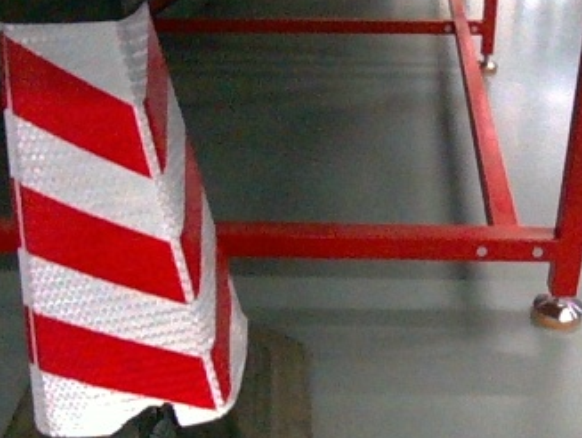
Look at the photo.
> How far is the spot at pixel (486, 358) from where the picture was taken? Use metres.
0.987 metres
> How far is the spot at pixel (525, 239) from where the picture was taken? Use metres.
0.994 metres
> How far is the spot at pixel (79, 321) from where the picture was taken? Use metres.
0.728 metres
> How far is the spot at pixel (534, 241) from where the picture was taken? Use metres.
0.990 metres
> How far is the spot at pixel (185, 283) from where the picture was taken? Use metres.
0.721 metres
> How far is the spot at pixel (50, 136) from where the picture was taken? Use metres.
0.667 metres
